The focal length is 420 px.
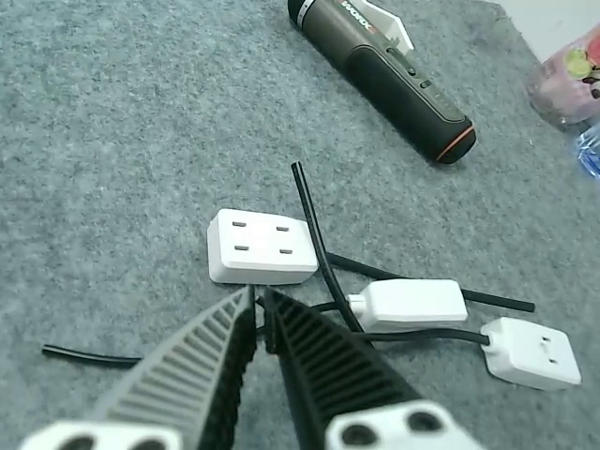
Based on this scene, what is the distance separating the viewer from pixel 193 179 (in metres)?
0.213

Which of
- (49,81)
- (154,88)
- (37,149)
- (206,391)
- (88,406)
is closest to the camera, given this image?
(206,391)

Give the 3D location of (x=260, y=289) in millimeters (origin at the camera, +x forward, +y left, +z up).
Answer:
(194, 17, -29)

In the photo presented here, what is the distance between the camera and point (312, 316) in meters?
0.114

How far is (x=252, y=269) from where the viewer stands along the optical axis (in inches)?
7.08

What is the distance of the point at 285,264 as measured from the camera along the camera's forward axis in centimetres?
18.6

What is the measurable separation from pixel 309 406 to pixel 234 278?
10.6 cm

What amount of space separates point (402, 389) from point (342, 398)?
0.012 meters

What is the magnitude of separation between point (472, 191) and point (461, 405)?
151 millimetres

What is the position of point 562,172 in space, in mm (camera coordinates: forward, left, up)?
(358, -224, 45)

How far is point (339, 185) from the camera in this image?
0.251 meters

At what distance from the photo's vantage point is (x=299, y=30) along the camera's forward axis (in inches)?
12.47

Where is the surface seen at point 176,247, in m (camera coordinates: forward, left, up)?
(0.191, 0.055, -0.009)

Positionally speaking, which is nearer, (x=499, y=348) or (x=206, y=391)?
(x=206, y=391)

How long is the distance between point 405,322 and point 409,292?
14 millimetres

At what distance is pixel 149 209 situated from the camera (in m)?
0.196

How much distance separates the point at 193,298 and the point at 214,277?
1.2 cm

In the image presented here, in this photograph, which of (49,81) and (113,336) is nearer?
(113,336)

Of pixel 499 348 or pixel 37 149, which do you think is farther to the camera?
pixel 499 348

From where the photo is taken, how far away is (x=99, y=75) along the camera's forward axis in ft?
0.735

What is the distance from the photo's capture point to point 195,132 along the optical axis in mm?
229

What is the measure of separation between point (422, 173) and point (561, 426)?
0.538 feet

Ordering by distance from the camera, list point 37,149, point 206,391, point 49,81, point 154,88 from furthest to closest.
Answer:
point 154,88, point 49,81, point 37,149, point 206,391
